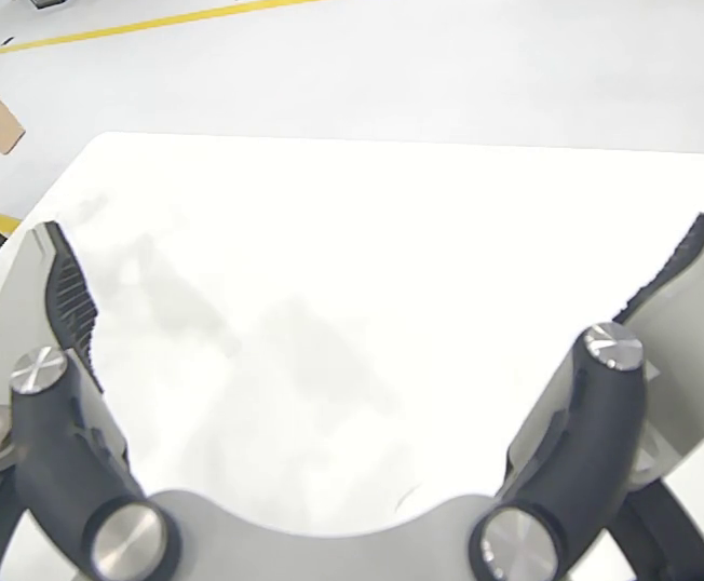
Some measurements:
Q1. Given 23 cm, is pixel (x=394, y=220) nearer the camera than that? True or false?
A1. false

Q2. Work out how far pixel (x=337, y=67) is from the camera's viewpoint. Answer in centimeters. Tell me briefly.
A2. Estimated at 166.1 cm.

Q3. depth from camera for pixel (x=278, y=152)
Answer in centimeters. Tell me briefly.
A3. 58.2 cm or so.

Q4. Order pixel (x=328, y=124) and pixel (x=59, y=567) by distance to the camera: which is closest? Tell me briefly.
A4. That's pixel (x=59, y=567).

